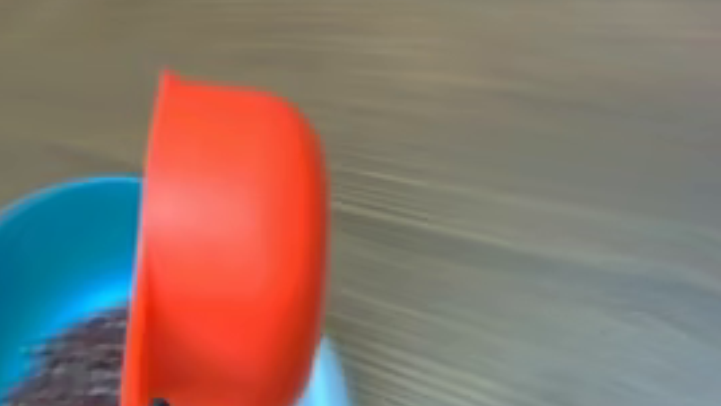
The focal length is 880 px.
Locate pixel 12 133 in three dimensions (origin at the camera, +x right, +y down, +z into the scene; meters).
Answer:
(-0.223, -0.045, 0.531)

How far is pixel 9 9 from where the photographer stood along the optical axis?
0.60m

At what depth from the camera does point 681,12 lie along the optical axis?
0.45m

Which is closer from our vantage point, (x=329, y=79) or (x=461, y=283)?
(x=461, y=283)

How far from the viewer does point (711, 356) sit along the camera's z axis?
365 millimetres

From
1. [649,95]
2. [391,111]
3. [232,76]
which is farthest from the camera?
[232,76]

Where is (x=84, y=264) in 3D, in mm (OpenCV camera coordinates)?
(-123, 28, 376)

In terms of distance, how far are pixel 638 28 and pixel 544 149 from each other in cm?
7.7

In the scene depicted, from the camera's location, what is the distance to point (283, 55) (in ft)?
1.65

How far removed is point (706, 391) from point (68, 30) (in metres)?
0.43

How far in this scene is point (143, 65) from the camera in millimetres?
530

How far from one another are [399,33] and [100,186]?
20.7cm

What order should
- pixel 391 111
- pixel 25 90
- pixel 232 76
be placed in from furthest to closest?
pixel 25 90 → pixel 232 76 → pixel 391 111

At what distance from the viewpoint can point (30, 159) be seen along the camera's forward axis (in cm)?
51.4

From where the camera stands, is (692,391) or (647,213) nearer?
(692,391)

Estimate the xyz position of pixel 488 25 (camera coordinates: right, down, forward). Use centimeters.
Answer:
(6.3, -9.2, 47.5)

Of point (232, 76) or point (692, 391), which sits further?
point (232, 76)

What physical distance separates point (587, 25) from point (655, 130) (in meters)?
0.07

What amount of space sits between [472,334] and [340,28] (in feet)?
0.65

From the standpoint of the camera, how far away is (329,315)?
41.1 centimetres

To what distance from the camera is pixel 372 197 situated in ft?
1.44

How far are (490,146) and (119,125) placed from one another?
21.6 centimetres

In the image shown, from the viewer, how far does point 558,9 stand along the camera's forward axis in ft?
1.53
